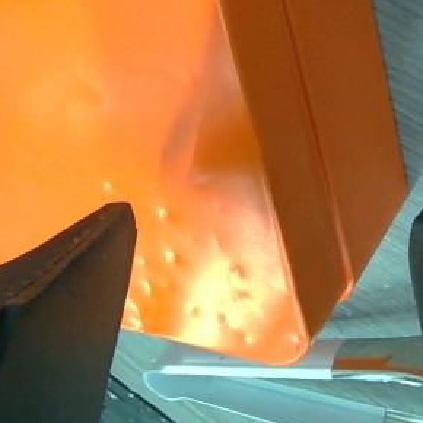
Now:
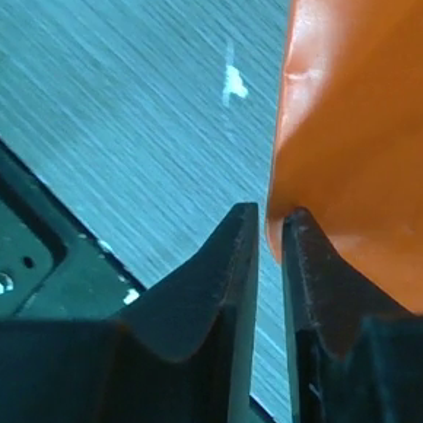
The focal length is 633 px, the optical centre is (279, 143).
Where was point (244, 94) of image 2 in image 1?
hidden
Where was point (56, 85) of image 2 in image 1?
out of view
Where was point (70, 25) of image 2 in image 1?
out of view
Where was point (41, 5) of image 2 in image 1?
out of view
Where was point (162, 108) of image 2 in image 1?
out of view
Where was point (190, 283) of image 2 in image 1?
on the gripper
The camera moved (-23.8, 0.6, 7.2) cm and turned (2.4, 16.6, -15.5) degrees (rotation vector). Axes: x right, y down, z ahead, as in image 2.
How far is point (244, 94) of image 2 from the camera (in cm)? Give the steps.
Same point in image 1: hidden, so can't triangulate
Estimated depth ≈ 22.2 cm
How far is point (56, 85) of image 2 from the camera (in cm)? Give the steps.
Same point in image 1: out of view, so can't triangulate
Estimated depth ≈ 25.1 cm
